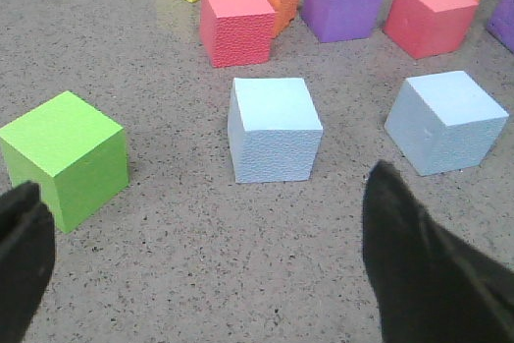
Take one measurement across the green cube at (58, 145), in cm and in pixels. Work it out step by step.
Physical size ≈ 8.4 cm
Edges: (30, 111), (105, 202)
Size in pixels = √((105 − 30)² + (202 − 111)²) = 118 px
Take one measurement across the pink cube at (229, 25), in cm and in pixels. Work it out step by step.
Physical size ≈ 8.0 cm
Edges: (200, 25), (274, 25)
Size in pixels = 274 − 200 = 74 px
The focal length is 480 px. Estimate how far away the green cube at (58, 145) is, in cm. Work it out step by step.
Distance = focal length × physical size / size in pixels = 480 × 8.4 / 118 = 34.2 cm
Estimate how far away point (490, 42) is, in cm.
56.6
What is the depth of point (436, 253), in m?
0.081
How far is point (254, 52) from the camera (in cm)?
49.2
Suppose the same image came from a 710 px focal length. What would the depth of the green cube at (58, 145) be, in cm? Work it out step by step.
Distance = focal length × physical size / size in pixels = 710 × 8.4 / 118 = 50.5 cm
